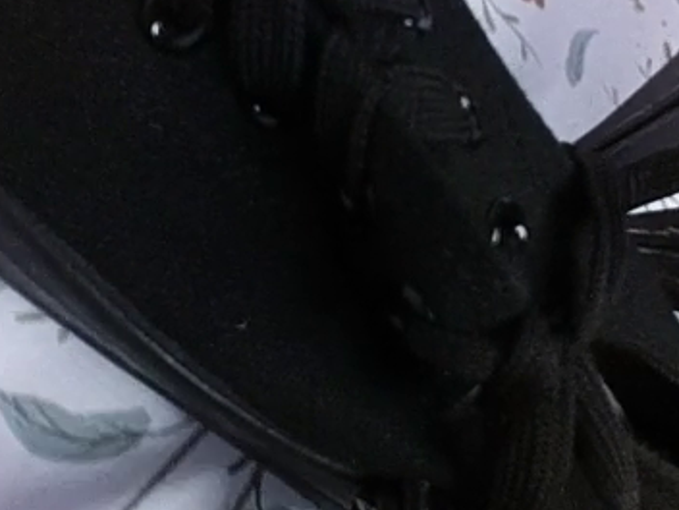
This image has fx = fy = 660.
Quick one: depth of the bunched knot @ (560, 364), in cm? Close to 9.0 centimetres.
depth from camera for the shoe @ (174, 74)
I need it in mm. The camera is 95 millimetres from the shoe @ (174, 74).
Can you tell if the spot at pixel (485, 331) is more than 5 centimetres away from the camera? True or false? true
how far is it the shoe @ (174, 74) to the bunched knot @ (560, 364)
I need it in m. 0.071 metres
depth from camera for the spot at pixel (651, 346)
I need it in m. Looks like 0.101 metres.
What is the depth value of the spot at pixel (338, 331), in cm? Estimated at 10.3 centimetres.
